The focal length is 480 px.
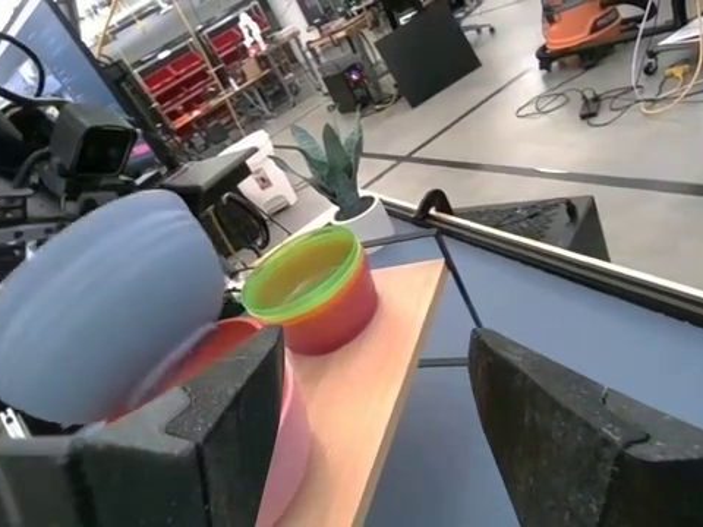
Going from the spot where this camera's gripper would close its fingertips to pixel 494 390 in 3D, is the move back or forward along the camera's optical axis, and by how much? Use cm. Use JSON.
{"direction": "back", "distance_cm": 1.8}

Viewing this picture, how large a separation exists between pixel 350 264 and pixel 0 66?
4.402 ft

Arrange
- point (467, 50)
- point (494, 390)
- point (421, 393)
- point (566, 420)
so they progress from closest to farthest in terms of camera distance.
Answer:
point (566, 420) < point (494, 390) < point (421, 393) < point (467, 50)

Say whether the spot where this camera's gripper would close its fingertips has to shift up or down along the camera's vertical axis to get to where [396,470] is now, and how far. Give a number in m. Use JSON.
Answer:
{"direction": "down", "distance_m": 0.180}

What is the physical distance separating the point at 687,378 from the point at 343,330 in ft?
0.958

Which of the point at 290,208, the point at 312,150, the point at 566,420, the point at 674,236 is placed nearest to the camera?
the point at 566,420

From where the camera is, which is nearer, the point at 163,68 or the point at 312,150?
the point at 312,150

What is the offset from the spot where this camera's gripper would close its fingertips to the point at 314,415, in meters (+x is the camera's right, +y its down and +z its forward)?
(-0.035, 0.095, 0.245)

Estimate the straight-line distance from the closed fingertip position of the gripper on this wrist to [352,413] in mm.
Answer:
246

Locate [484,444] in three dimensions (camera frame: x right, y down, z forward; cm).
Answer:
(12.1, 16.6, 43.7)

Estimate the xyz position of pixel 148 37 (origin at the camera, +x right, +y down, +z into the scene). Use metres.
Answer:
(-2.155, -2.396, 4.929)

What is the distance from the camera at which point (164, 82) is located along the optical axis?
16.512 ft

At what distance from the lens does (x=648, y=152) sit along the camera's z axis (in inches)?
86.49

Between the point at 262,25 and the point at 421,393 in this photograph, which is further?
the point at 262,25

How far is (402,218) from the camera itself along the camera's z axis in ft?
2.869

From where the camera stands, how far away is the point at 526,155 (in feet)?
8.839

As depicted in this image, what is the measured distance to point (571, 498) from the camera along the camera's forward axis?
0.068 metres

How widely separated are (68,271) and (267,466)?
0.192 m

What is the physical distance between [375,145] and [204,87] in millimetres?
2330

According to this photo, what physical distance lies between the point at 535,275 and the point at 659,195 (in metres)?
1.691

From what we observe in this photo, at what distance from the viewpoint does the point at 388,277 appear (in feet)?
1.509

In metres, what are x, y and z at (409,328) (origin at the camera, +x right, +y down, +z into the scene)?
(0.047, 0.053, 0.389)

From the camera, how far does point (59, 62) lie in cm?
106.3

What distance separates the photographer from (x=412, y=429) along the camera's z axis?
488mm

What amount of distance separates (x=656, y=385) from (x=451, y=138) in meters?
3.204

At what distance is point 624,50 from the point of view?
3285 mm

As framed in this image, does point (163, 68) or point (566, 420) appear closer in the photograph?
point (566, 420)
